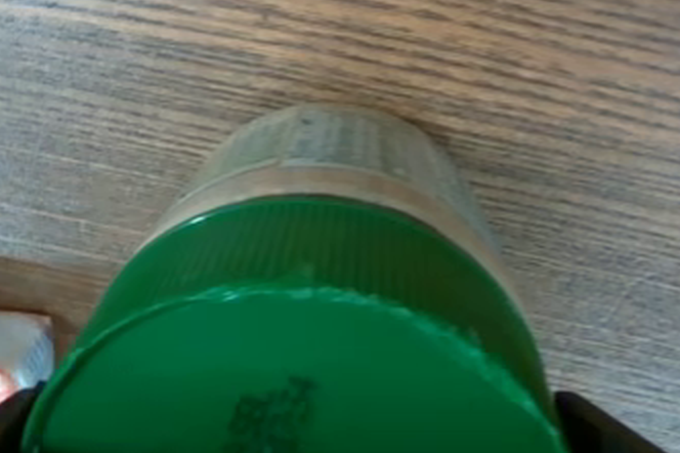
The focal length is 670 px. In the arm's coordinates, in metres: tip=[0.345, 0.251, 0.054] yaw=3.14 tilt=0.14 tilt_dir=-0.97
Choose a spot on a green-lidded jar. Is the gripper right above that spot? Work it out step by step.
Green-lidded jar: at (293, 404)
Spot straight below the gripper: (321, 243)
Gap right in the image: about 0.002 m
Gap up in the image: about 0.020 m (as if seen from straight overhead; perspective puts the point's pixel below the landing spot)
Image right, in the arm's axes = (cos(yaw), sin(yaw)) = (cos(3.14), sin(3.14)) = (-1.000, 0.002)
Image up, in the arm's axes = (-sin(yaw), cos(yaw)) = (-0.002, -1.000)
Move = gap right * image right + gap up * image up = 0.002 * (-1.000, 0.002) + 0.020 * (-0.002, -1.000) = (-0.002, -0.020) m
Target = tip + move = (0.345, 0.251) + (-0.002, -0.020) = (0.343, 0.231) m
Length of the move = sqrt((-0.002)^2 + (-0.020)^2) = 0.02010 m
Lined up (within 0.02 m)? 0.02010 >= 0.02, so no
